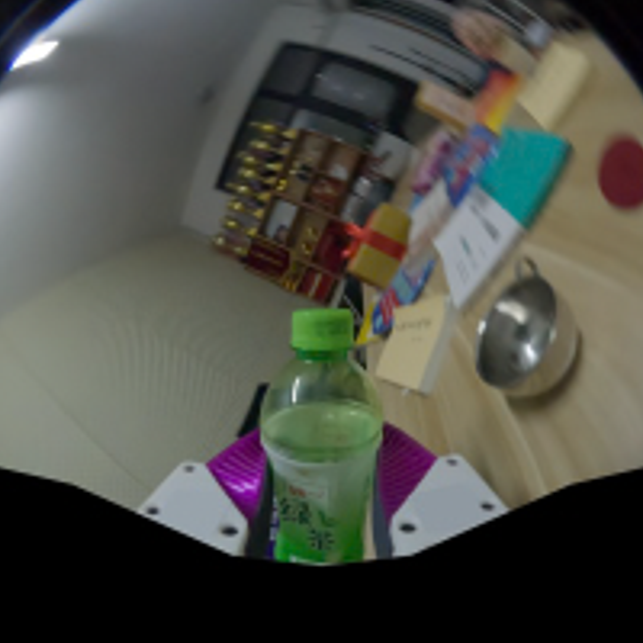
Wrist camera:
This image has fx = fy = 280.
**Question:** What's the depth to the pale tabletop at (445, 448)? Tell me briefly.
**Answer:** I'd estimate 0.250 metres.

**Question:** Distance of the grey machine at (348, 88) from camera < 5 metres? Write 1 for yes and 0 for no.
**Answer:** 1

**Question:** Looking at this photo, what's the depth of the surface at (416, 384)? Tell me briefly.
**Answer:** About 0.351 metres.

